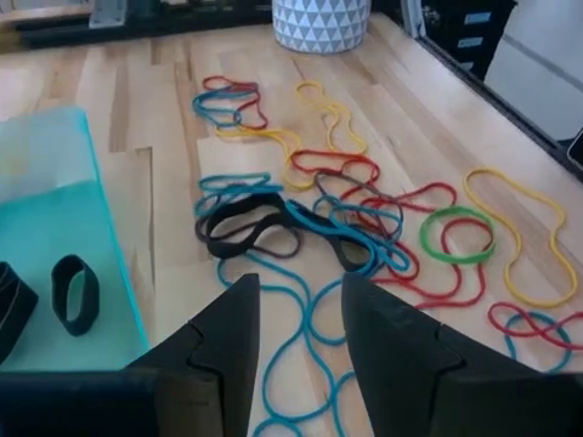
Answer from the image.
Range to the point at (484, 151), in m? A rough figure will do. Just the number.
0.38
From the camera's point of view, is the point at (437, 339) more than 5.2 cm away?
yep
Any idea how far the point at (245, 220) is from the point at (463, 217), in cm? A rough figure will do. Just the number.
17
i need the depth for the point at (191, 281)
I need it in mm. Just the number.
271
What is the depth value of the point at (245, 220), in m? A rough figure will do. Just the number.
0.31
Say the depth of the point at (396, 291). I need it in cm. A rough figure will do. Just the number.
27
